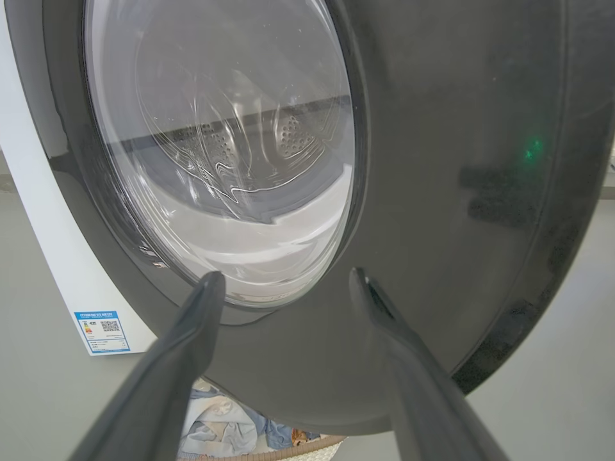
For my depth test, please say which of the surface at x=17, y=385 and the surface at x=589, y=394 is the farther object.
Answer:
The surface at x=589, y=394
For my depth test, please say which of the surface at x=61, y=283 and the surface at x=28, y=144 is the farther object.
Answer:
The surface at x=61, y=283
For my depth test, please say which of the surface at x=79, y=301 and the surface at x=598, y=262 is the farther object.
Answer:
The surface at x=598, y=262
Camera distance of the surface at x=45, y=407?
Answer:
47.2 centimetres
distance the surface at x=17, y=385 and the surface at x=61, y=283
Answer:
22.3 centimetres
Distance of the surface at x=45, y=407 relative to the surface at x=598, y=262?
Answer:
144.0 centimetres
